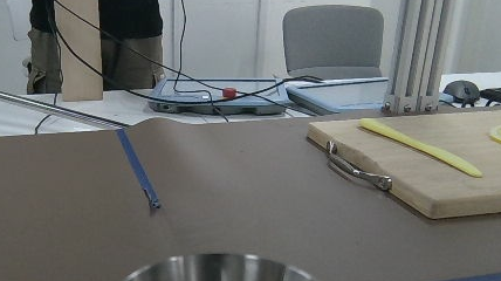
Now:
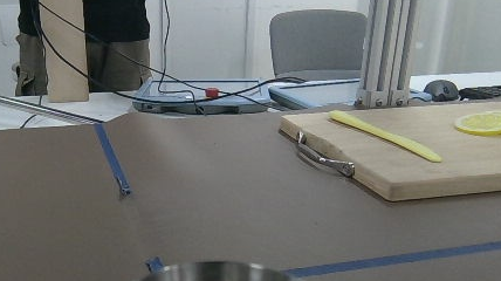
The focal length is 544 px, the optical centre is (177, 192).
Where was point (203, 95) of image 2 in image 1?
[220, 95]
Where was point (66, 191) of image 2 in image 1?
[93, 204]
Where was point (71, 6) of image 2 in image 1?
[86, 3]
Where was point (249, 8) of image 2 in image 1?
[262, 3]
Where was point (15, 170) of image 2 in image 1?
[40, 180]
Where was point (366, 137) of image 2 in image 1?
[400, 148]
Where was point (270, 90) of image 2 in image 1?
[288, 90]
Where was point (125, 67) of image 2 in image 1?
[138, 64]
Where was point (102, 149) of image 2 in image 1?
[126, 157]
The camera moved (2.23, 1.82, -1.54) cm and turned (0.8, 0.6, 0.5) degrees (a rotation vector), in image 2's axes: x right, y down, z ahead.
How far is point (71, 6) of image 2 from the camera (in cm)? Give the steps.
Match in image 1: (86, 3)
Lens distortion: small
Corrected for the turn = (86, 3) rotated by (-0.8, -0.6, -0.5) degrees = (79, 12)
Shift in x = 79 - 71 = 8 px, too small to triangulate
Depth ~ 119.4 cm
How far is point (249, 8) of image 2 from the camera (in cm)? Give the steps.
Match in image 1: (262, 3)
Lens distortion: small
Corrected for the turn = (262, 3) rotated by (-0.8, -0.6, -0.5) degrees = (254, 11)
Shift in x = 254 - 249 = 5 px, too small to triangulate
Depth ~ 262.8 cm
